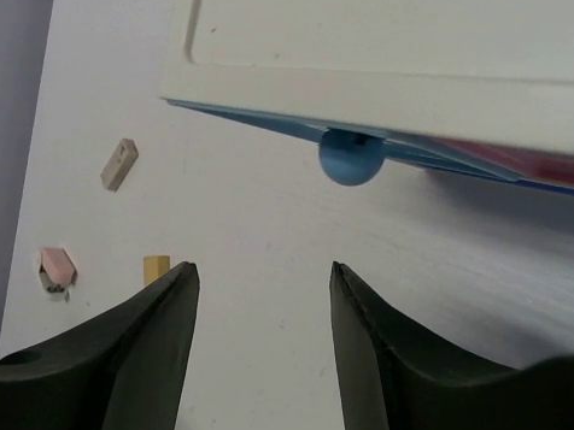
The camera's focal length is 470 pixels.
Operator: what is distance between point <384, 180> and point <283, 242>
Measure in m.
Robot: 0.084
Operator: Where in the image do you see a small beige block, and how far from the camera (in m)?
Robot: <117, 164>, 0.458 meters
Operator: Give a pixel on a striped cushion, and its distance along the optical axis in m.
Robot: not in this picture
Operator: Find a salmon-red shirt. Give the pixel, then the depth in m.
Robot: no salmon-red shirt in this image
Operator: Locate a round knob and estimate the distance from the camera (m).
Robot: <351, 158>, 0.130 meters
